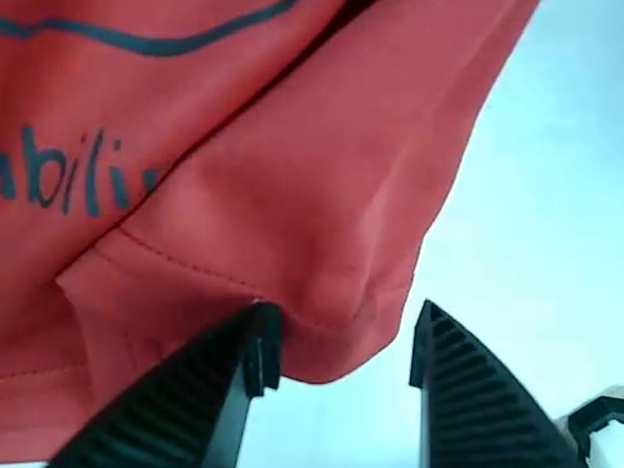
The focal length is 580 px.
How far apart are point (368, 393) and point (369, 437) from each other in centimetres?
2.0

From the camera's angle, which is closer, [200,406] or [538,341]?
[200,406]

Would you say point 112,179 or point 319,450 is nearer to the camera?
point 112,179

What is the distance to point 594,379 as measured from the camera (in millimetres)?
192

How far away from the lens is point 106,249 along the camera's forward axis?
0.443ft

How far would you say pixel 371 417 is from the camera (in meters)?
0.189

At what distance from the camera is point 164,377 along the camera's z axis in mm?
104

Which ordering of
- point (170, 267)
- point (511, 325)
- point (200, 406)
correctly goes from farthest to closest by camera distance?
1. point (511, 325)
2. point (170, 267)
3. point (200, 406)

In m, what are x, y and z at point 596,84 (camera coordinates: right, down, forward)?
(0.068, -0.036, 0.141)

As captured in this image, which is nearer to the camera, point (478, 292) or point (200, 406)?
point (200, 406)

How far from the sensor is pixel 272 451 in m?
0.192

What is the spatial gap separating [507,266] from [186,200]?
9.2 centimetres

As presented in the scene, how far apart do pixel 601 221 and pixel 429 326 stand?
0.230 ft

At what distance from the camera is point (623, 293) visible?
6.87 inches

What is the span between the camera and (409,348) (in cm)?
17.7

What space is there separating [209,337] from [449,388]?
0.048 m

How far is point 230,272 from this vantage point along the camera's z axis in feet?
0.453

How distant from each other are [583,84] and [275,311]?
3.58 inches

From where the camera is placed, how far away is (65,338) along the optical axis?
15.2cm

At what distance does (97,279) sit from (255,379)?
1.85 inches

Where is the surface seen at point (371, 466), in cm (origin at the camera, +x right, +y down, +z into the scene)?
(2.1, 8.0, 20.1)

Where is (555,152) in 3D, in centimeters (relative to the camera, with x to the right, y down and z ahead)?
(6.2, -2.1, 14.9)

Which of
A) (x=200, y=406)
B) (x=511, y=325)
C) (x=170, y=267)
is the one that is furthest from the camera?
(x=511, y=325)
